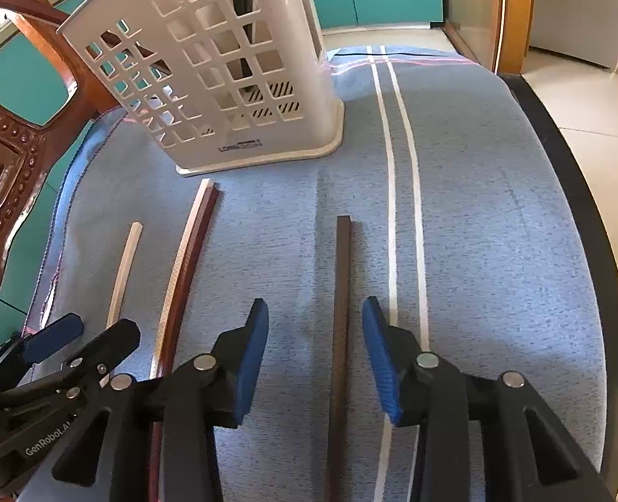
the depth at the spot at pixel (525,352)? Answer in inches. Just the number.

3.5

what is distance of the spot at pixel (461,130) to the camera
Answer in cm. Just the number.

14.4

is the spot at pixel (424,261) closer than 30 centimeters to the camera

Yep

